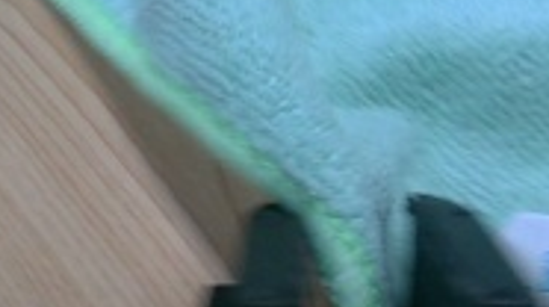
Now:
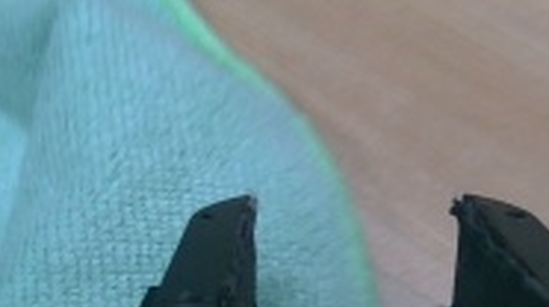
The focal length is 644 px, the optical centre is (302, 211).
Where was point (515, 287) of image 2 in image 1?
on the gripper
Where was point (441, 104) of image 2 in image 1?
out of view
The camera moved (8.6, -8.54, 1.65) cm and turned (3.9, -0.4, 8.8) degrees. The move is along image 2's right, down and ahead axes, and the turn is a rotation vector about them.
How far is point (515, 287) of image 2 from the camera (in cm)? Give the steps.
In image 1: it moves with the camera, so can't triangulate
Depth by eye ≈ 7.8 cm
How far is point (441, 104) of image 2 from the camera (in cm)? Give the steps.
In image 1: out of view, so can't triangulate
Depth by eye ≈ 15.6 cm
